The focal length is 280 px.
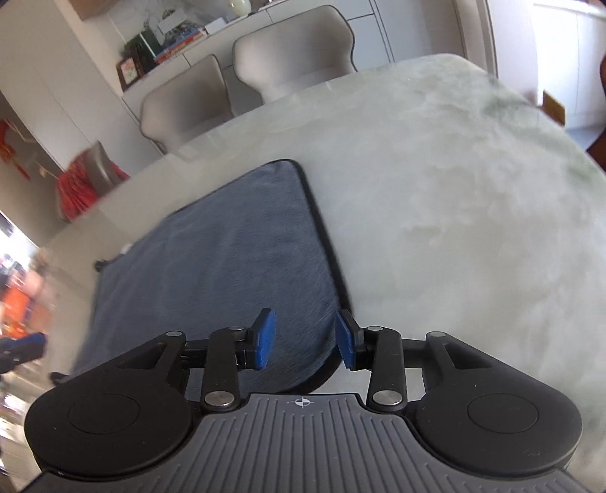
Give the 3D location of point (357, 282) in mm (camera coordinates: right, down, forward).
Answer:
(38, 22, 205)

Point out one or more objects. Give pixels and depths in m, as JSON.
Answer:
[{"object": "red chair", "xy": [81, 182], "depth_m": 0.944}]

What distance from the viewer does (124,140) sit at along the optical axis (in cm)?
122.6

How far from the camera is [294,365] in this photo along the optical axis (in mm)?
181

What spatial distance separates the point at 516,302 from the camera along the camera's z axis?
14.5 cm

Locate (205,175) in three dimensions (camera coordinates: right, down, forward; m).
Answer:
(-0.157, -0.121, 0.418)

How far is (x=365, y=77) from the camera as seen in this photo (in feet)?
1.41

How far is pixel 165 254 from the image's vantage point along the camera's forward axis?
322 millimetres

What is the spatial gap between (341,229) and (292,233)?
45 mm

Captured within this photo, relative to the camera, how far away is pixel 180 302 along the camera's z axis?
260mm

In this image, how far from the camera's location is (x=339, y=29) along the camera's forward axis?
74.8cm

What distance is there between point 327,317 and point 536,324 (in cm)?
14.5

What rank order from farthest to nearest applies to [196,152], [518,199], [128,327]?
[196,152] > [128,327] > [518,199]

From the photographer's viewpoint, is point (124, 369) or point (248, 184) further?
point (248, 184)

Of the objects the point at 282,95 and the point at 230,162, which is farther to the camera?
the point at 282,95

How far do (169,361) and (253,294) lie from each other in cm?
16.1

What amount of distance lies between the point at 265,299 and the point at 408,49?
4.128ft

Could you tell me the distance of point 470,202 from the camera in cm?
20.4
